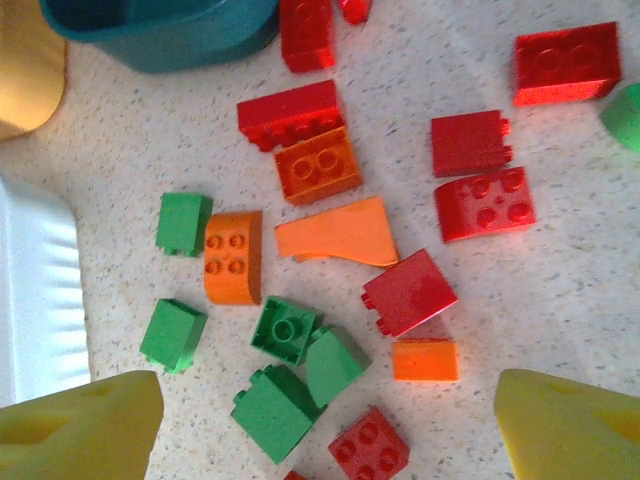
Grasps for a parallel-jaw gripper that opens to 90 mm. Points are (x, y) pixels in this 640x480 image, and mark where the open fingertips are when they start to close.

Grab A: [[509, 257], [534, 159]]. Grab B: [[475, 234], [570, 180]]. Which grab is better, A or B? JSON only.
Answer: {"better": "A", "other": "finger_hits_object"}

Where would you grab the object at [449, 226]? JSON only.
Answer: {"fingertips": [[470, 163], [489, 256]]}

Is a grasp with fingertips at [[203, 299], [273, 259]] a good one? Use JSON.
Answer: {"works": true}

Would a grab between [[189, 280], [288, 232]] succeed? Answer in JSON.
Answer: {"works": false, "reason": "blocked"}

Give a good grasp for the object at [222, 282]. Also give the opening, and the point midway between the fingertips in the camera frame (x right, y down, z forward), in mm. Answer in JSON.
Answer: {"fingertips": [[202, 258], [274, 256]], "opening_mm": 53, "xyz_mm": [-55, 9, 258]}

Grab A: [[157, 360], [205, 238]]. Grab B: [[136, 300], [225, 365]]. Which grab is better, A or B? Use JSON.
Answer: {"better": "B", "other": "blocked"}

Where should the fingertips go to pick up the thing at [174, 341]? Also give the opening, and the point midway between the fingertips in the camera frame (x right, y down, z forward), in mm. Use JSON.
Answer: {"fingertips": [[146, 320], [209, 351]], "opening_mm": 54, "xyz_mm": [-98, 62, 265]}

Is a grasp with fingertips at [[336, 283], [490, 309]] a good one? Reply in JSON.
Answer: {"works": true}

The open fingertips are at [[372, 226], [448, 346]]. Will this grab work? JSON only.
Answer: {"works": false, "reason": "too_narrow"}

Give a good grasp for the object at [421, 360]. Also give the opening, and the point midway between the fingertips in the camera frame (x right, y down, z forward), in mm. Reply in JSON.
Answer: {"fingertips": [[350, 312], [430, 233]], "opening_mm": 65, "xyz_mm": [40, 17, 228]}

